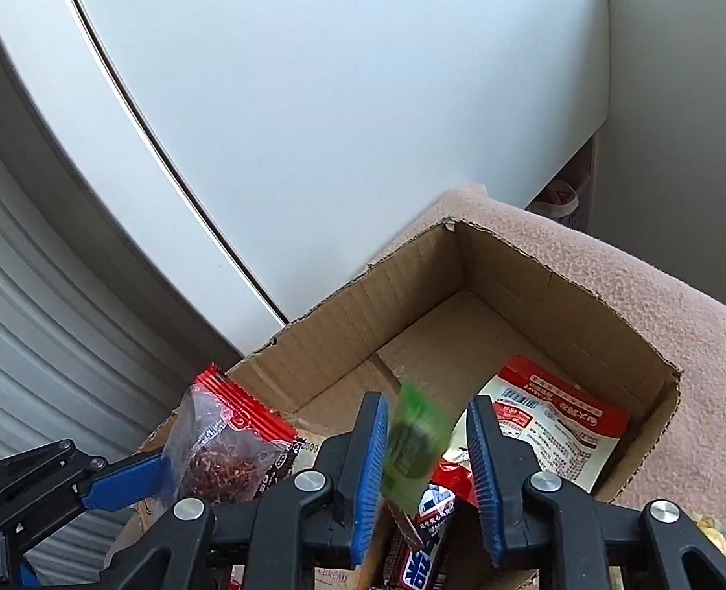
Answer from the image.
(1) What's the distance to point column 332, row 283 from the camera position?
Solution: About 31.8 centimetres.
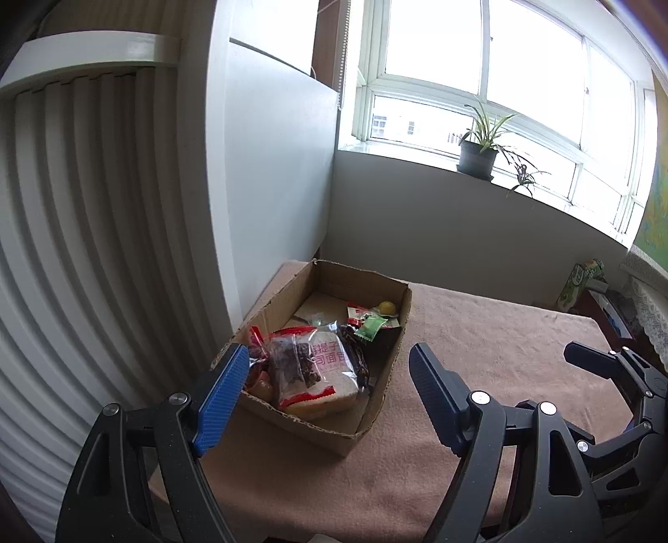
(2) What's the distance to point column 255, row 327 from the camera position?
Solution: About 28.5 centimetres.
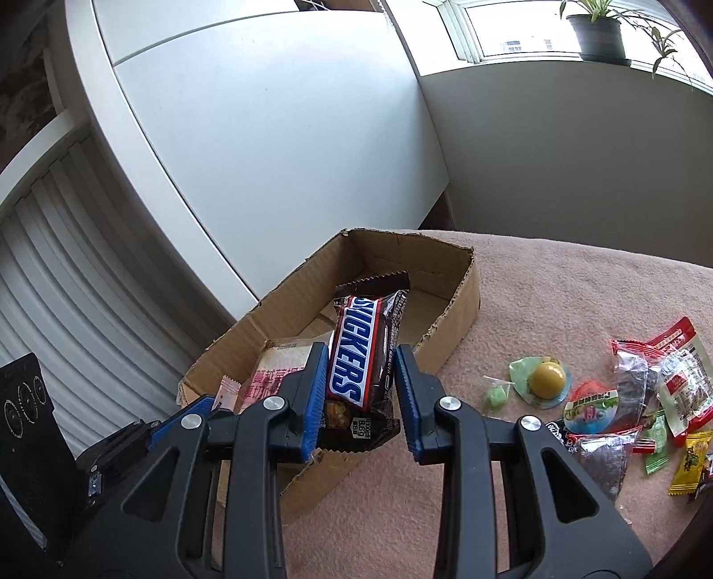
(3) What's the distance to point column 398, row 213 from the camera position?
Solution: About 54.7 centimetres.
